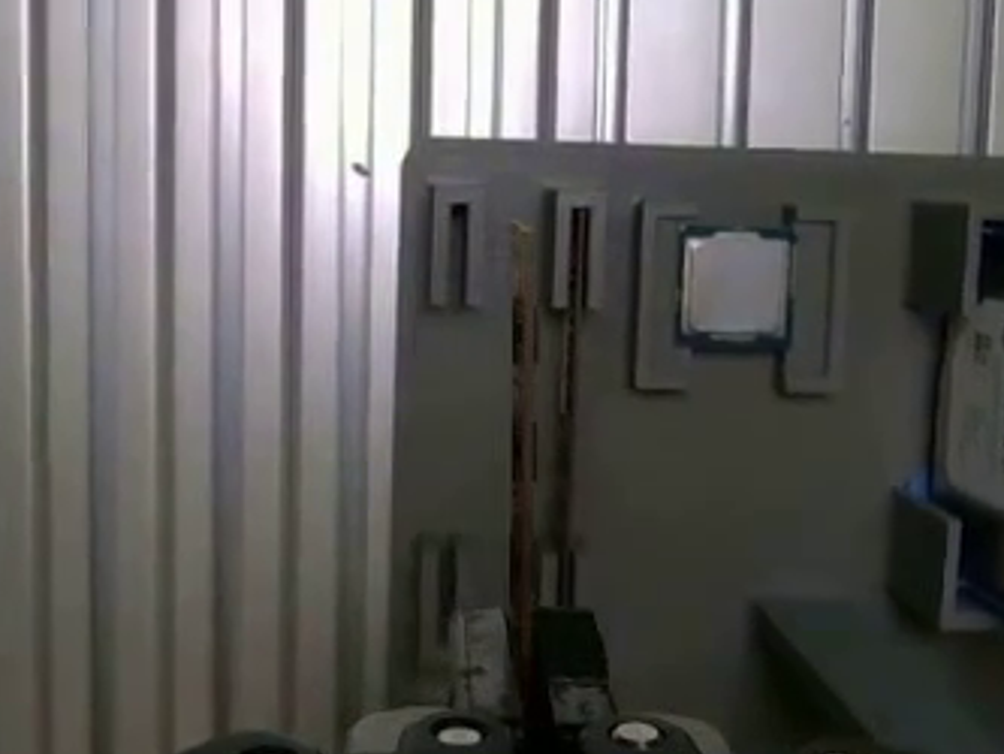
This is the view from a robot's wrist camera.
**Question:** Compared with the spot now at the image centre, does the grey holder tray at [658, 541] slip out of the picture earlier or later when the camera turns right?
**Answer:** Later.

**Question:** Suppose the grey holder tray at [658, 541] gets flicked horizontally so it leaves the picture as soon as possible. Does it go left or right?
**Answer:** Right.

